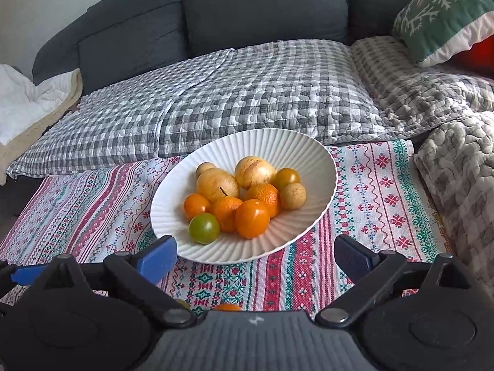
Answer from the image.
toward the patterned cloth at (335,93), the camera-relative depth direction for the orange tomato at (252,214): farther
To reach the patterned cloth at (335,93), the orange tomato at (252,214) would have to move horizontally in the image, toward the right.
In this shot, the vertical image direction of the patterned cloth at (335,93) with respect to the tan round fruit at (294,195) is up.
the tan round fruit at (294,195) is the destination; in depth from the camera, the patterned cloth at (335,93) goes closer
